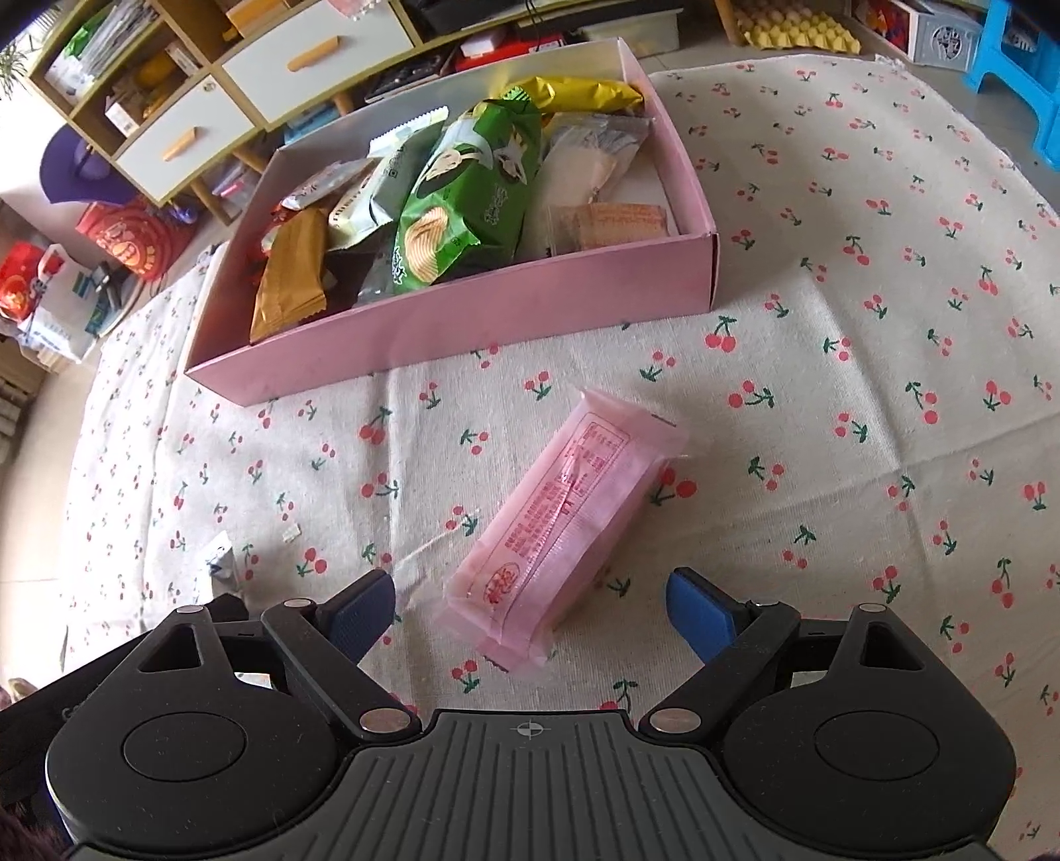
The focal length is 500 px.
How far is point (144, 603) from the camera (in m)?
0.226
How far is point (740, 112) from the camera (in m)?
0.224
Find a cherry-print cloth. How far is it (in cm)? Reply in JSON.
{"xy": [862, 393], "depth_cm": 15.5}
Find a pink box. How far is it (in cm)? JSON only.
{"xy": [635, 282], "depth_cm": 17.0}
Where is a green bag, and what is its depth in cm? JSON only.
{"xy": [465, 207], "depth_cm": 16.5}
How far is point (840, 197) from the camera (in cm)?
18.5
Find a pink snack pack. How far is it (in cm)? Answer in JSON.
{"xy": [568, 512], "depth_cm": 14.8}
